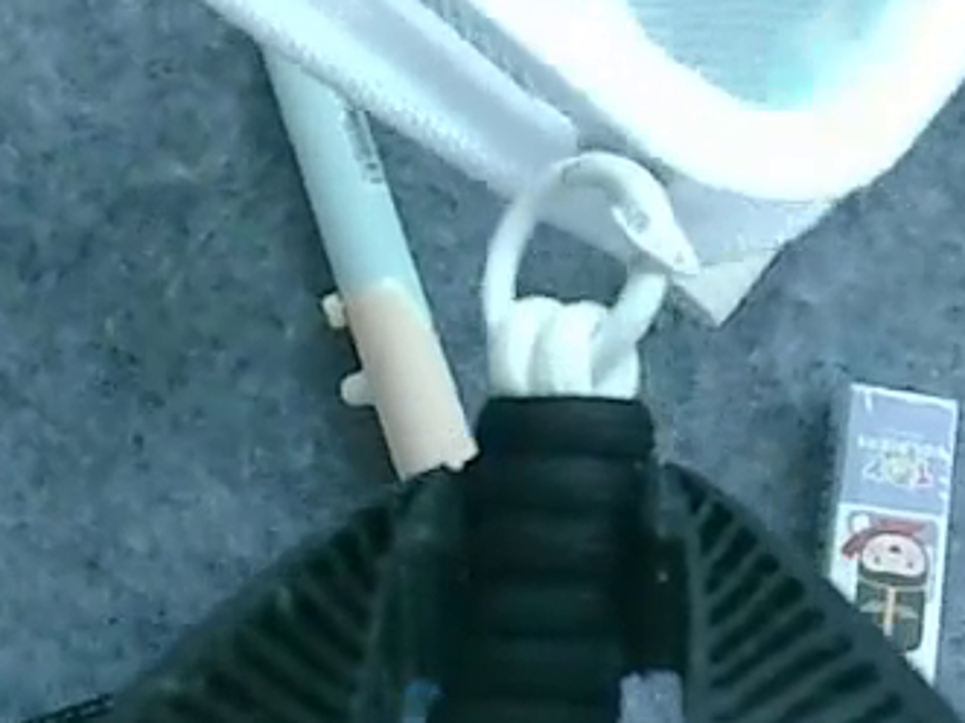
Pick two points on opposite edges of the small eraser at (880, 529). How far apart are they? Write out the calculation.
Actual size: about 1.7 cm
Edges: (828, 526), (947, 535)
Size in pixels = sqrt((947 - 828)^2 + (535 - 526)^2) = 119 px
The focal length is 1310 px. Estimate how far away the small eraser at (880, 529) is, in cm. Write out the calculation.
Distance = focal length * actual size / size in pixels = 1310 * 1.7 / 119 = 18.7 cm
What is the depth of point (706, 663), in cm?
9.6
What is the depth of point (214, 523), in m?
0.199
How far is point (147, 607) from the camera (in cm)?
19.7
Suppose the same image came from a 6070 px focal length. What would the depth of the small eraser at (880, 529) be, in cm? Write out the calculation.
Distance = focal length * actual size / size in pixels = 6070 * 1.7 / 119 = 86.7 cm
